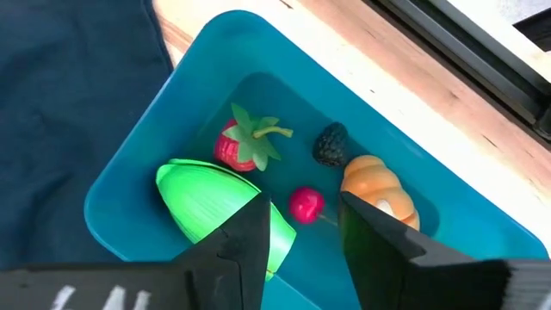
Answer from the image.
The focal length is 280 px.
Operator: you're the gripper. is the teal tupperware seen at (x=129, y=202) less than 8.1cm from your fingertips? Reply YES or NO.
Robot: NO
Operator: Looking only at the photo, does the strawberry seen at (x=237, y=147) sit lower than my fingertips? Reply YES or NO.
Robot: NO
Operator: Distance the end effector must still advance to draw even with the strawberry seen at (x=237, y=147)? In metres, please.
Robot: ~0.053m
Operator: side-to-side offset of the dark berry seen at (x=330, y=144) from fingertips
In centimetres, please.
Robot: right by 1.9cm
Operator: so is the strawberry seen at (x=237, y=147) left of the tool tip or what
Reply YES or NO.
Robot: YES
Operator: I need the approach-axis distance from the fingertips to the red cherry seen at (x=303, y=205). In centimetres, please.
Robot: ~6.2cm
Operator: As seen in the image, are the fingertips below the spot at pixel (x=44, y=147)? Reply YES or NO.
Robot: YES
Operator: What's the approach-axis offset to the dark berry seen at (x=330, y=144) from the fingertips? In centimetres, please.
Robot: ~6.3cm
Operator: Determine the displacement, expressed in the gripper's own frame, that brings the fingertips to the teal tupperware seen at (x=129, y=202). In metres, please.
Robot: left by 0.094m, then down by 0.023m, then forward by 0.039m
